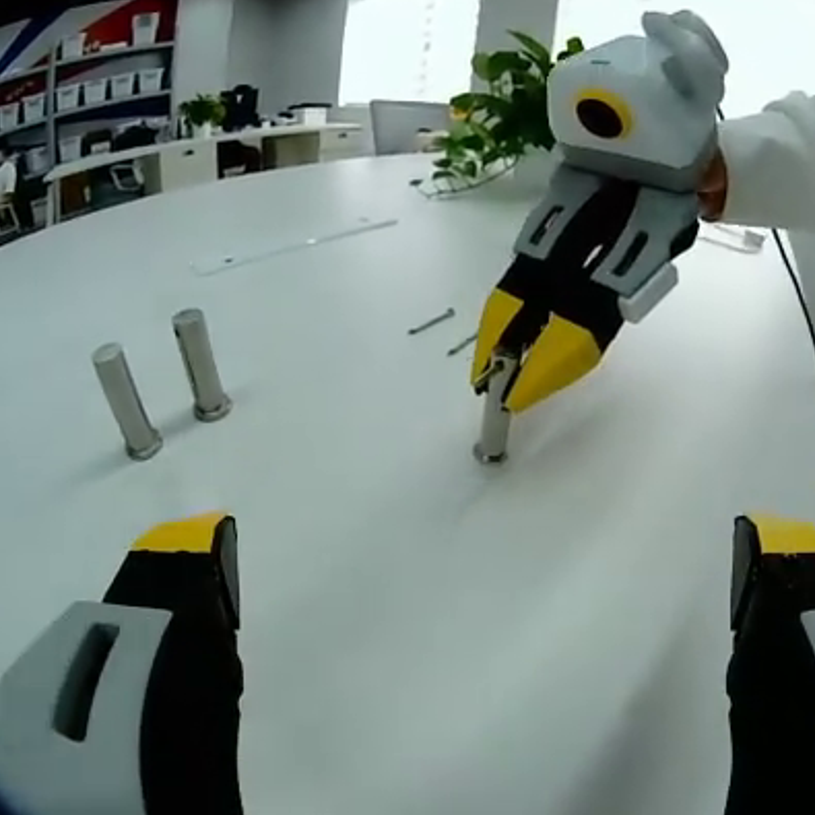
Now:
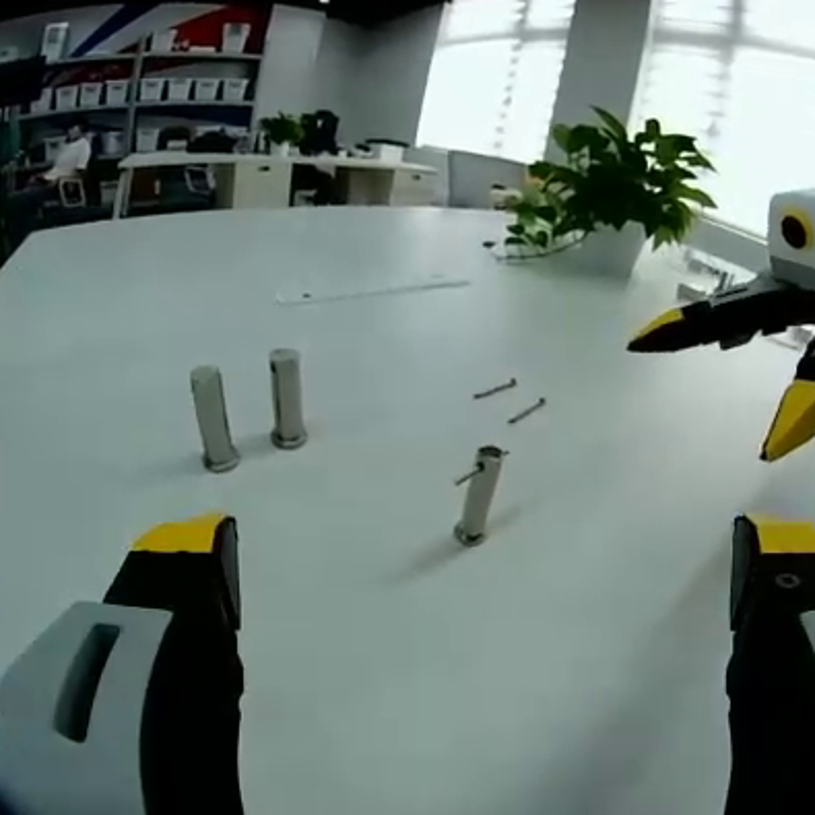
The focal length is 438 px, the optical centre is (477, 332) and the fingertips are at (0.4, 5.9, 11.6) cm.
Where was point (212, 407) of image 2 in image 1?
[122, 390]
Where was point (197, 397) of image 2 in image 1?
[103, 381]
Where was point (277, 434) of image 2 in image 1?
[198, 406]
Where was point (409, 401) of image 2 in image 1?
[339, 348]
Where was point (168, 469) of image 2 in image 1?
[96, 465]
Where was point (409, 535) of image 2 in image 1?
[353, 488]
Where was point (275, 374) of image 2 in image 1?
[181, 340]
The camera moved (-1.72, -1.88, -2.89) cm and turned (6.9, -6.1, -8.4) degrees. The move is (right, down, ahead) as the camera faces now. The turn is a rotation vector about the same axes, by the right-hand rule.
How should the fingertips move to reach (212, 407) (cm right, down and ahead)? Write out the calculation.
Same point in image 1: (122, 390)
Lens distortion: too large to triangulate
Depth by eye ≈ 21.5 cm
Right of the camera ≈ -15.2 cm
Down from the camera ≈ 4.4 cm
From the fingertips = (right, down, depth) - fingertips = (-15.2, 4.4, 21.5) - (0.4, 5.9, 11.6) = (-15.6, -1.5, 9.9) cm
Would the fingertips close on that exact spot? no
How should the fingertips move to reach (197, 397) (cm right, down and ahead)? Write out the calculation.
Same point in image 1: (103, 381)
Lens distortion: too large to triangulate
Depth by eye ≈ 20.8 cm
Right of the camera ≈ -15.8 cm
Down from the camera ≈ 3.7 cm
From the fingertips = (right, down, depth) - fingertips = (-15.8, 3.7, 20.8) - (0.4, 5.9, 11.6) = (-16.2, -2.2, 9.2) cm
Would the fingertips close on that exact spot? no
